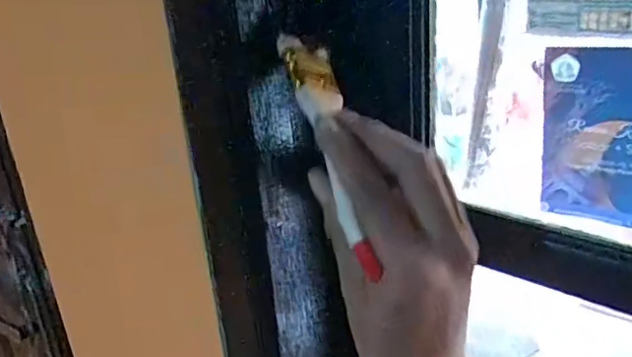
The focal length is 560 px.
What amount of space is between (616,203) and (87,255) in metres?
0.774

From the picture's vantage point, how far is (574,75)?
0.887 feet

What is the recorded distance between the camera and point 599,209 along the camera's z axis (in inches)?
11.18

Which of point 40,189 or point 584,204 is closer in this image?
point 584,204

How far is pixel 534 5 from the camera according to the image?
27.0cm

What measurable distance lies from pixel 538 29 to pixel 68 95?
2.403 ft

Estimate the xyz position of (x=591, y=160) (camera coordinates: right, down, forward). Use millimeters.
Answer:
(136, -9, 279)

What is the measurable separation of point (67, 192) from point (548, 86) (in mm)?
746

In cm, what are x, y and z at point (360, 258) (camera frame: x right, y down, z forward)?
(2.0, 3.7, 25.7)

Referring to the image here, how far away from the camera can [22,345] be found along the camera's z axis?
56.8 cm

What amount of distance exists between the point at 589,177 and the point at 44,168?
0.765 metres

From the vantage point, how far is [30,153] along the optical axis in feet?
2.667

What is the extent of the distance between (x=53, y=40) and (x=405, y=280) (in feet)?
2.395

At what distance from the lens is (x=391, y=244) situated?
24.5cm

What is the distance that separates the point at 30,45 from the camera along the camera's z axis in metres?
0.783

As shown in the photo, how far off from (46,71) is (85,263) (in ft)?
0.949

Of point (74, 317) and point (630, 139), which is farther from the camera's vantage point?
point (74, 317)

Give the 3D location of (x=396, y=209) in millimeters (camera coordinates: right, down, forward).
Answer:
(36, 14, 254)

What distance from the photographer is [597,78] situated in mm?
265

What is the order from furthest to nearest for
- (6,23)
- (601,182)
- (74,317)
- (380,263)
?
1. (74,317)
2. (6,23)
3. (601,182)
4. (380,263)

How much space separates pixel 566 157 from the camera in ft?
0.940

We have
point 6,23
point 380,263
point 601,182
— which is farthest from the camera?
point 6,23
